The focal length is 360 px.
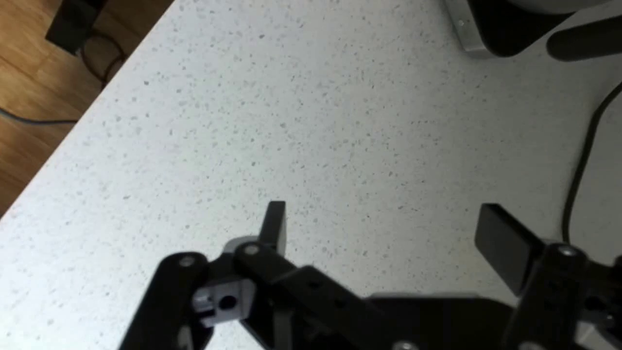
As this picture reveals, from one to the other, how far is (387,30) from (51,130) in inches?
43.46

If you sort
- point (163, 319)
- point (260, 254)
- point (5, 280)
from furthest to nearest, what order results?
1. point (5, 280)
2. point (260, 254)
3. point (163, 319)

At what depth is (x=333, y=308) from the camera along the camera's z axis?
8.2 cm

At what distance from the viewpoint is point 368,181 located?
332 mm

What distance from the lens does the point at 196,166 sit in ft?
0.927

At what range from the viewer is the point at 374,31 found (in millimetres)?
297

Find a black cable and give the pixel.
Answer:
[580, 170]

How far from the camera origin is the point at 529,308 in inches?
3.19

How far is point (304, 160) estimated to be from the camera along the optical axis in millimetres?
308

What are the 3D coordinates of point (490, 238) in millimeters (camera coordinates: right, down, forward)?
(73, 26, 148)

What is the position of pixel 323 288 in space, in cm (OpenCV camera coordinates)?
(0.3, 2.8, 8.9)

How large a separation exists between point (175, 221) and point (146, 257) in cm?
3.7

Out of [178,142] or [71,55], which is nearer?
[178,142]

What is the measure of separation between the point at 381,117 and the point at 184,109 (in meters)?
0.166

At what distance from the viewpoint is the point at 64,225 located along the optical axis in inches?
10.48

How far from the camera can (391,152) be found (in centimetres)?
33.1

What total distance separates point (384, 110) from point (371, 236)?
0.400 ft

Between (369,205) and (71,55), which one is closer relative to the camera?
(369,205)
